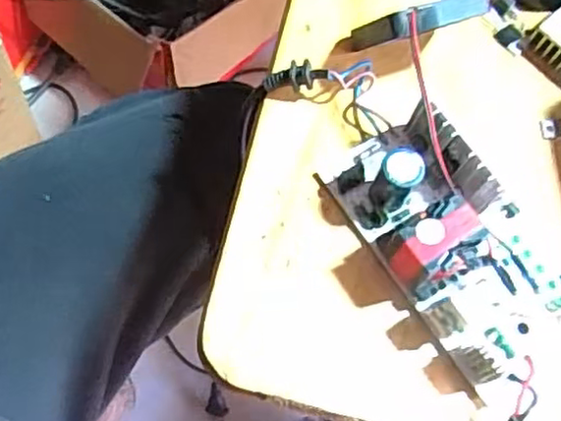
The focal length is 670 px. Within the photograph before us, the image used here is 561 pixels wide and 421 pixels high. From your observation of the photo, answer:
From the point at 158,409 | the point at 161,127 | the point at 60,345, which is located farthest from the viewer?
the point at 158,409

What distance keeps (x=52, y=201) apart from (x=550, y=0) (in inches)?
11.86

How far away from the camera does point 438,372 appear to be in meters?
0.298

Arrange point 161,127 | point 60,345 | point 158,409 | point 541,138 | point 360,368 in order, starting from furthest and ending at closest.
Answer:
point 158,409, point 161,127, point 60,345, point 541,138, point 360,368

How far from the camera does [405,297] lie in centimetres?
30.8

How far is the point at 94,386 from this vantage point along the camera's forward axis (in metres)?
0.403

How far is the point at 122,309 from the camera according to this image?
0.410 meters

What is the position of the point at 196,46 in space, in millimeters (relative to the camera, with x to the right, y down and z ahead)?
(-98, -189, 774)

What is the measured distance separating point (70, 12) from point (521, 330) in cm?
64.3

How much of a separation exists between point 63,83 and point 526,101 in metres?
0.737

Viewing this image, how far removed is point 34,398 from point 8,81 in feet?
1.331

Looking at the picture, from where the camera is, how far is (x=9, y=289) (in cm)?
37.9

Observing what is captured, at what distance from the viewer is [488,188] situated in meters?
0.298

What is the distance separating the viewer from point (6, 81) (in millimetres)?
676

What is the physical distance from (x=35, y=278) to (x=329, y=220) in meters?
0.182

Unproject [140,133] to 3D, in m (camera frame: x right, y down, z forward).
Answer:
(-0.091, -0.050, 0.434)

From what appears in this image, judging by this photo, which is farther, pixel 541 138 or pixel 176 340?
pixel 176 340

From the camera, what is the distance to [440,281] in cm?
29.9

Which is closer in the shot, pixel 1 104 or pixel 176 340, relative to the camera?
pixel 1 104

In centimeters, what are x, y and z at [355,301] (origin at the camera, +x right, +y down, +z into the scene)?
(3.3, 4.1, 30.7)

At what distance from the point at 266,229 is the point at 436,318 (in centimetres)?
8.4

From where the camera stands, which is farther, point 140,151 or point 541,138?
point 140,151

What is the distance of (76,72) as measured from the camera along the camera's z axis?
93.9 cm
